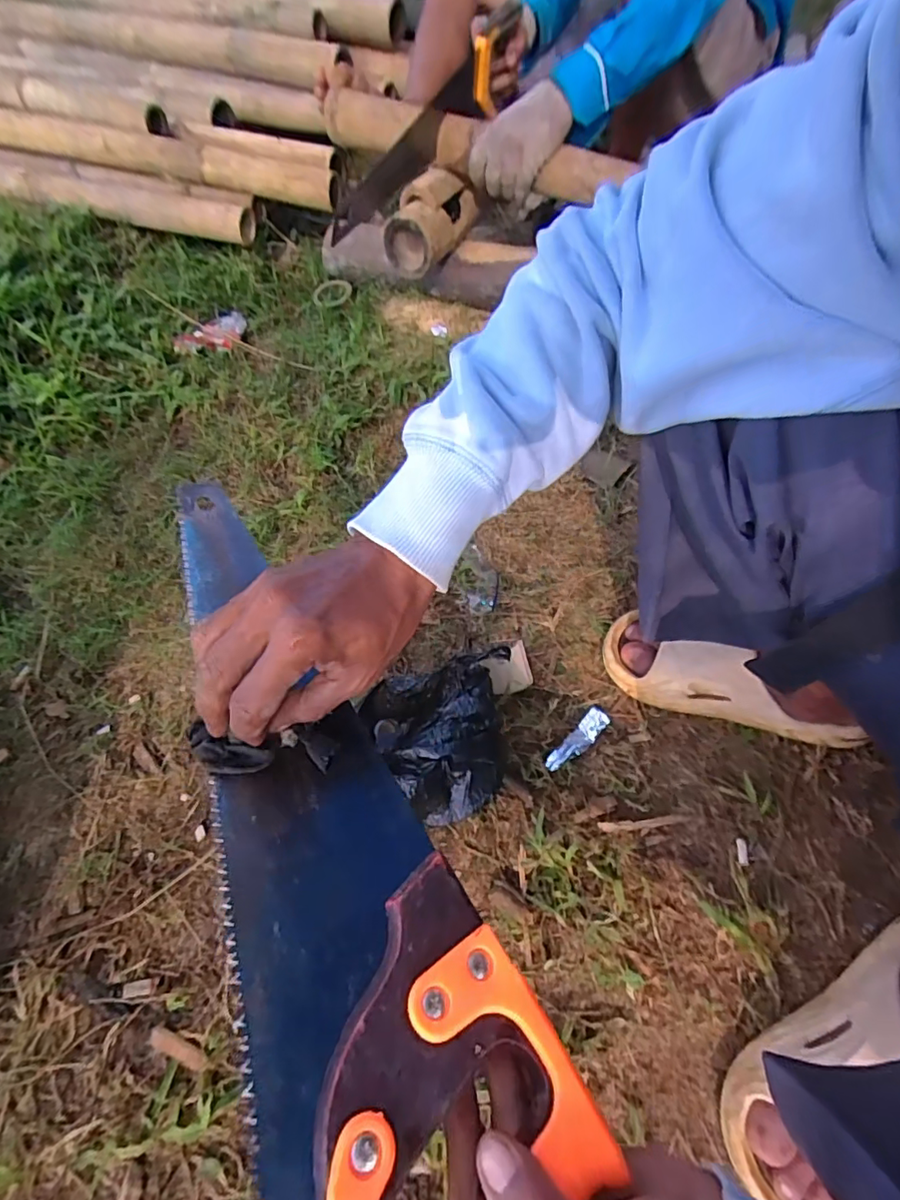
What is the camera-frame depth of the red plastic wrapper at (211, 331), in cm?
94.0
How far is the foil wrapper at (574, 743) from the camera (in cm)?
55.0
